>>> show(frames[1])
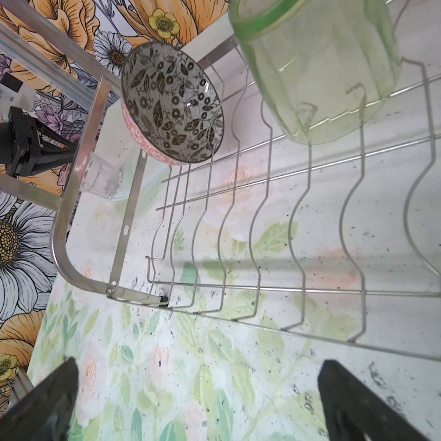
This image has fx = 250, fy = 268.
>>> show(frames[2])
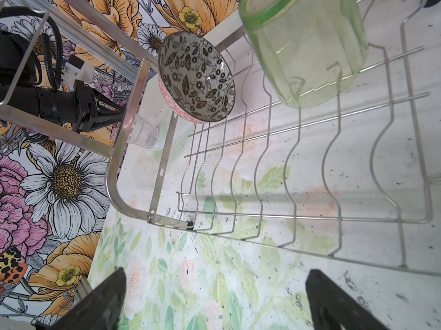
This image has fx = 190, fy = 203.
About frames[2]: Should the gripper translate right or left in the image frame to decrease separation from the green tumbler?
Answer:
right
